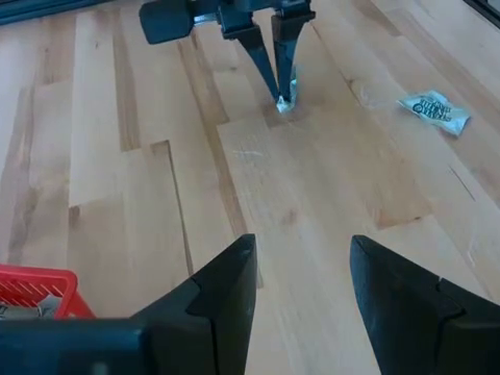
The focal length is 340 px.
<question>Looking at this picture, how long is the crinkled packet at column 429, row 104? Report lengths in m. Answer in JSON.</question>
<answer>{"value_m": 0.050}</answer>
